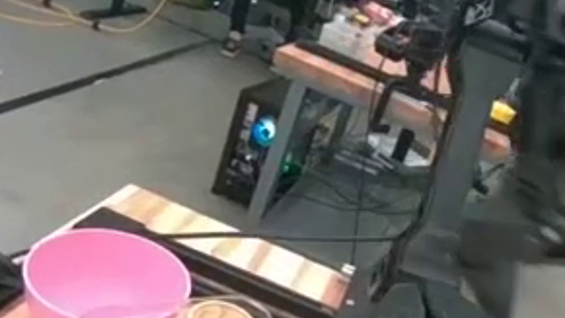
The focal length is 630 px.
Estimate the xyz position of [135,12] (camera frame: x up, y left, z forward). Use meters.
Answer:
(1.066, 1.058, 4.920)

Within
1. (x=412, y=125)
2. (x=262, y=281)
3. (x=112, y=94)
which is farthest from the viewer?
(x=112, y=94)

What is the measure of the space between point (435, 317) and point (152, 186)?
2.702m

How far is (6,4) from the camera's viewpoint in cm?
427.5

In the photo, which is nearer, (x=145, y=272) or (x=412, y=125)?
(x=145, y=272)

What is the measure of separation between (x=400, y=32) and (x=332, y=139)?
1.133 metres

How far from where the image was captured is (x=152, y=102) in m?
3.544

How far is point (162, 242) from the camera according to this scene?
0.788 m

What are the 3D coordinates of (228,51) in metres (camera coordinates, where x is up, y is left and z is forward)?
(0.787, 0.377, 4.855)

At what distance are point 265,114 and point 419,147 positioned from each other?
34.03 inches

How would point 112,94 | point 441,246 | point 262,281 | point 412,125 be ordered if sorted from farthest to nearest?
point 112,94 → point 412,125 → point 262,281 → point 441,246

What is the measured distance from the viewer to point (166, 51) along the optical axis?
4427mm

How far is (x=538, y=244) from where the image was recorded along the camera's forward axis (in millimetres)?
407

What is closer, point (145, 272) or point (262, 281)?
point (145, 272)

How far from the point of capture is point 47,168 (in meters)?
2.630

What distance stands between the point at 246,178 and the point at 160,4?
2.776m

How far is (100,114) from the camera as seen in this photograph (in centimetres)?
323.0

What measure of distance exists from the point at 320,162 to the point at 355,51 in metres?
0.881

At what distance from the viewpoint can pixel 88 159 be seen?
9.160 feet

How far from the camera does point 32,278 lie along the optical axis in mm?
598

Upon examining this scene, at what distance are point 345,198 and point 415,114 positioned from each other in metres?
0.954

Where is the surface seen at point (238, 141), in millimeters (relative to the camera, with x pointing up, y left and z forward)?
(67, 168, 2637)
